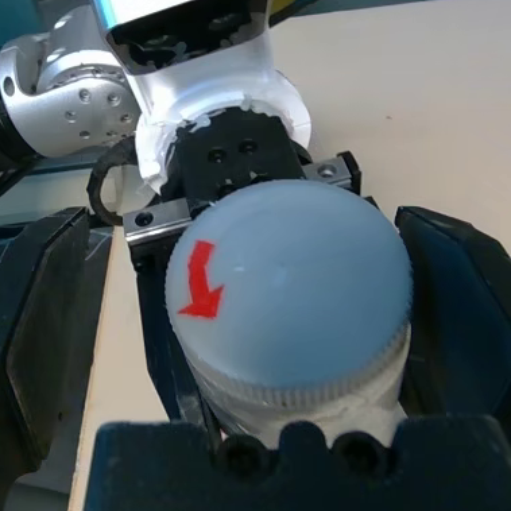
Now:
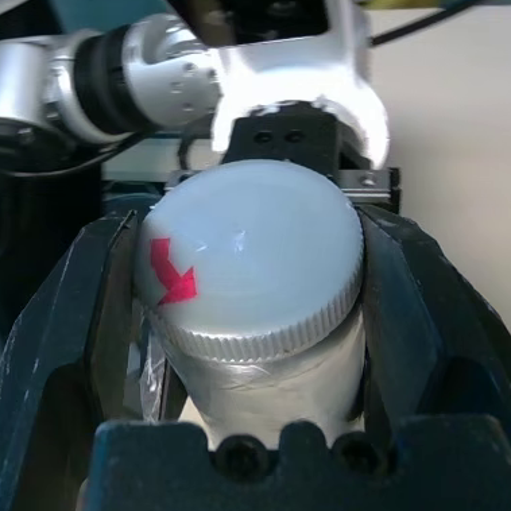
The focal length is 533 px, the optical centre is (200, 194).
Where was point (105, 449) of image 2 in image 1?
on the gripper
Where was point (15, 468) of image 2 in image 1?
on the gripper
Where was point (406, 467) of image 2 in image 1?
on the gripper
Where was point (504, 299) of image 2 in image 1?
hidden
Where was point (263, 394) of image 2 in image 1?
hidden
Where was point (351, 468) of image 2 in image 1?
on the gripper
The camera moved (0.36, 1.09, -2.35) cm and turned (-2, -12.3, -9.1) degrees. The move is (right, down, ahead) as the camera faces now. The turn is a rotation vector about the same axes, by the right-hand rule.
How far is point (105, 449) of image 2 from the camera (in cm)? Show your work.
Same point in image 1: it moves with the camera, so can't triangulate
Depth ≈ 6.1 cm
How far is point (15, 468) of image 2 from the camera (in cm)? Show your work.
Same point in image 1: it moves with the camera, so can't triangulate
Depth ≈ 6.6 cm
